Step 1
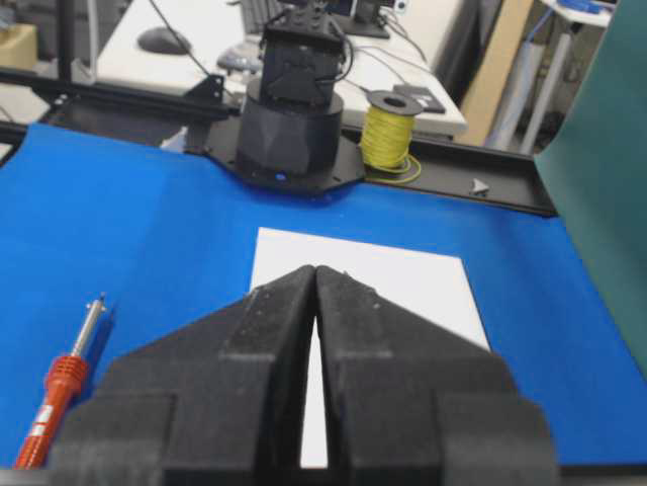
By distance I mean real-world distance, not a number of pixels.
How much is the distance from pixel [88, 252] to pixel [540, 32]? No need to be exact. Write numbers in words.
two hundred fifty-nine centimetres
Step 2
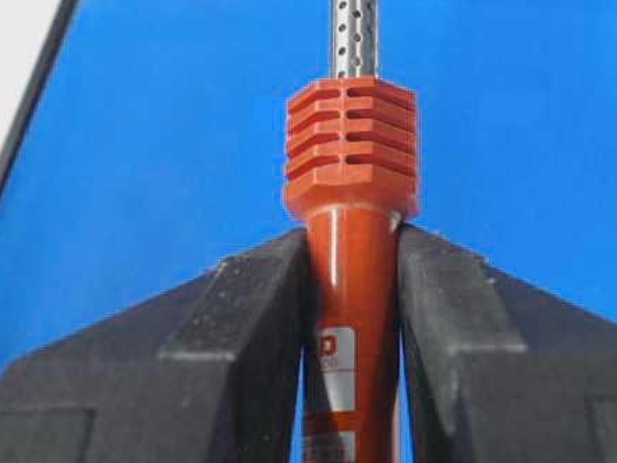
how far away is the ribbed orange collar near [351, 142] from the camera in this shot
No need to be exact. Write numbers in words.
fifteen centimetres
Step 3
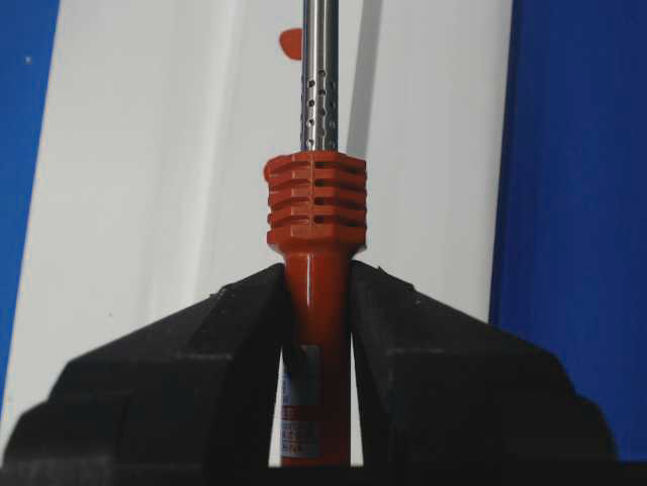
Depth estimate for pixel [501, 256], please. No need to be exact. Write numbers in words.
thirty-four centimetres
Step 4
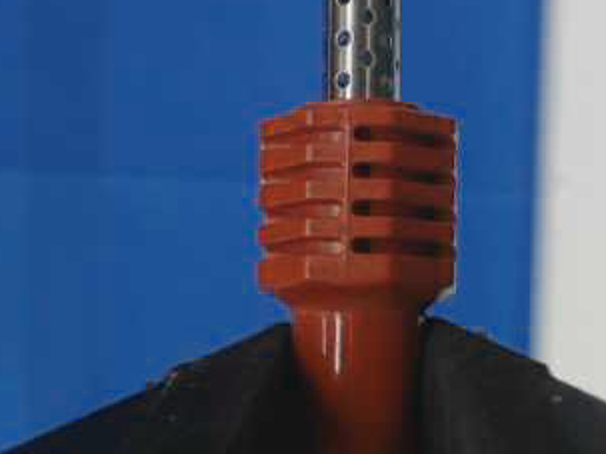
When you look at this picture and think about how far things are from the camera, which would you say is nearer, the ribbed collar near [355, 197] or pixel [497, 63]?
the ribbed collar near [355, 197]
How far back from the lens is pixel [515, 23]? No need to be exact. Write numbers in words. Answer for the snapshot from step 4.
thirty-three centimetres
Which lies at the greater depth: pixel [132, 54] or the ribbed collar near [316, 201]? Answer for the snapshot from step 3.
pixel [132, 54]
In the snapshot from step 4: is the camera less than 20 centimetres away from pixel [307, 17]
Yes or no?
no
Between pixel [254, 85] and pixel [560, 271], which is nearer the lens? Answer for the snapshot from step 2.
pixel [560, 271]
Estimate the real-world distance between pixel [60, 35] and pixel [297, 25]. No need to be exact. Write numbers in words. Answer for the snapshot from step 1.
forty-five centimetres
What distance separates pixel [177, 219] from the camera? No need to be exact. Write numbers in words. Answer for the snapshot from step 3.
thirty-one centimetres
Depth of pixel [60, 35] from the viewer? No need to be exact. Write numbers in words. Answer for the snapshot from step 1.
ninety-five centimetres
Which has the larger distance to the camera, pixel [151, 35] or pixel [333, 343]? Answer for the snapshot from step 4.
pixel [151, 35]
